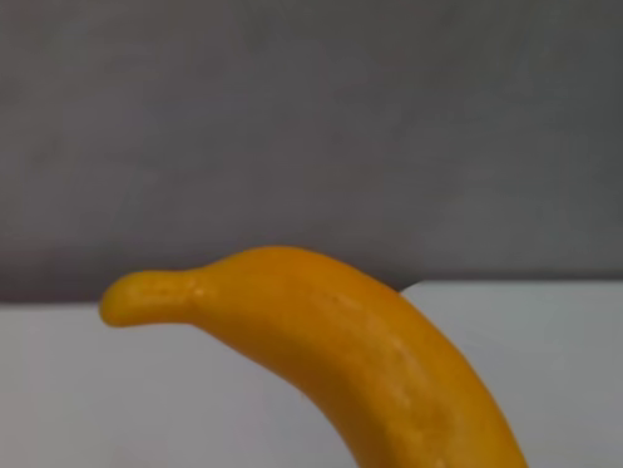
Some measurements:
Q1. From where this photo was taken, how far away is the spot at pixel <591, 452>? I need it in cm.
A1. approx. 51.6 centimeters

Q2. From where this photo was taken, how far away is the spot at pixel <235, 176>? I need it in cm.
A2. approx. 52.3 centimeters

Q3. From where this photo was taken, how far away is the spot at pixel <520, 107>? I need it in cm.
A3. approx. 55.8 centimeters

